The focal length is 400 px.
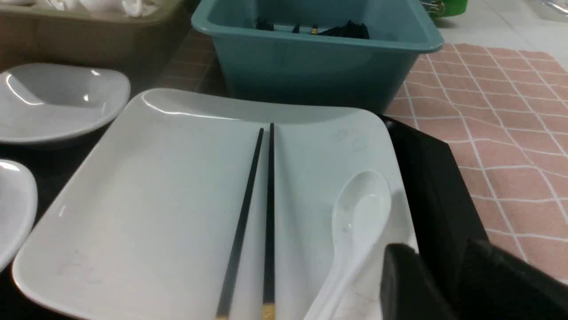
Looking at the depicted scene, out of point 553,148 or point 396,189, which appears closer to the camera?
point 396,189

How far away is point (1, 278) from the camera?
9.55 inches

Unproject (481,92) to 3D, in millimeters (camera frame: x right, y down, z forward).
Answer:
(234, -93, 499)

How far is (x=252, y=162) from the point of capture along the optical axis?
34.7 cm

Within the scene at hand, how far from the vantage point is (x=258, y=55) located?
1.238 ft

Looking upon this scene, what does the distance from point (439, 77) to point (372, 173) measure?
0.849ft

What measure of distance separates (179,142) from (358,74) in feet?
0.60

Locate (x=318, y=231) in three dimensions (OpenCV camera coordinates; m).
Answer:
(0.019, 0.047, 0.294)

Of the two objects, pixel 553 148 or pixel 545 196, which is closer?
pixel 545 196

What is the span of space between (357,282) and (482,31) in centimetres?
57.0

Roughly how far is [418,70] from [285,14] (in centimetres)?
21.3

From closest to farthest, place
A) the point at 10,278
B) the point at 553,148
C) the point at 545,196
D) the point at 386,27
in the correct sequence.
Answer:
the point at 10,278 < the point at 545,196 < the point at 553,148 < the point at 386,27

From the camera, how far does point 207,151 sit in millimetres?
352

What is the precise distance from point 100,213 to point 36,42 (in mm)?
205

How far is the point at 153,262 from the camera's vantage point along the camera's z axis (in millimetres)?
264

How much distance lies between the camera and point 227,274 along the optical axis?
0.856ft

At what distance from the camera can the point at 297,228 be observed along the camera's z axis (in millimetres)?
295

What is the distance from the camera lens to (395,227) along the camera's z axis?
0.30m

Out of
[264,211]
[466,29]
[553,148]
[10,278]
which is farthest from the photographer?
[466,29]

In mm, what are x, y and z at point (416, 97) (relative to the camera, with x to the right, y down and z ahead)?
(148, -83, 479)

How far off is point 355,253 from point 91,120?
0.884ft

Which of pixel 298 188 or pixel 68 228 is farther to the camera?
pixel 298 188

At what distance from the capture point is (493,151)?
1.315 feet
